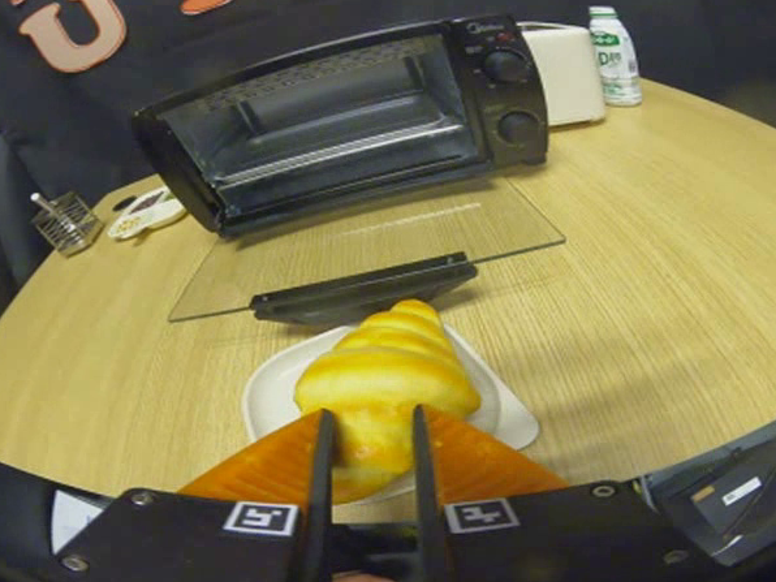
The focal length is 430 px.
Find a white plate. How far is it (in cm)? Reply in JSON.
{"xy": [511, 414], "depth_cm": 19.7}
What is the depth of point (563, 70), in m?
0.405
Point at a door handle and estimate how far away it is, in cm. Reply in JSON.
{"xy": [361, 288], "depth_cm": 26.1}
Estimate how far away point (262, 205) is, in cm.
42.8
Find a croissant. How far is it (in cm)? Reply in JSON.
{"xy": [387, 378], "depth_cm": 15.0}
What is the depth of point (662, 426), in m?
0.161
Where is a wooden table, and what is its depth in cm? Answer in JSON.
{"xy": [699, 219], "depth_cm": 26.7}
